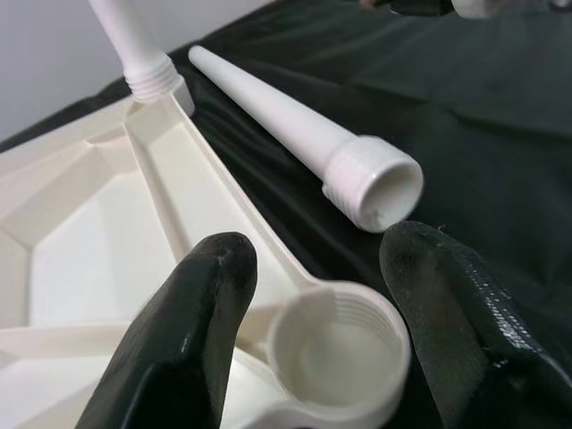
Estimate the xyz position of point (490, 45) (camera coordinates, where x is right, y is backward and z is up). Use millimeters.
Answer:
(182, -324, 152)

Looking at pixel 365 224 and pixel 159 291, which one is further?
pixel 365 224

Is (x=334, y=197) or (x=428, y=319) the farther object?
(x=334, y=197)

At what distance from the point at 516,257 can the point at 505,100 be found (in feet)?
0.491

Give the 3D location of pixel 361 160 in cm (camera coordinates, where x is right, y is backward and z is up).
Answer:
(3.8, -19.1, 2.8)

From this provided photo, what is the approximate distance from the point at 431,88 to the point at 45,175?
0.331 meters

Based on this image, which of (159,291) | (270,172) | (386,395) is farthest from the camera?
(270,172)

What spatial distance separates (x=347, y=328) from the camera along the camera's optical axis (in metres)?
0.161

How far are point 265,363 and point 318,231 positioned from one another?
0.087 meters

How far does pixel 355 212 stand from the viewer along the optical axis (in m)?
0.191

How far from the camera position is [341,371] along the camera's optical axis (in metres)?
0.150

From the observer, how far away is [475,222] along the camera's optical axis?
189 mm

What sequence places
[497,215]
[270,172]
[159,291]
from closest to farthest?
[159,291] < [497,215] < [270,172]

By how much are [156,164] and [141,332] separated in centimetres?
26.5

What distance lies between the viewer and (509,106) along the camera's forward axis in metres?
0.257

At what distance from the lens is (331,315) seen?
0.161m

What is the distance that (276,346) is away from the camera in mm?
143

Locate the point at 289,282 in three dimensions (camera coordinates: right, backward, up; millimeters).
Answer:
(0, -174, -33)

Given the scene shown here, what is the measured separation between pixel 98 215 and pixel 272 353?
219mm

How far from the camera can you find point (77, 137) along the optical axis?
33.3 centimetres

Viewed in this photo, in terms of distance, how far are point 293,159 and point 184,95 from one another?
17.0 cm

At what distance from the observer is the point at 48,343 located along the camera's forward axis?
0.185m
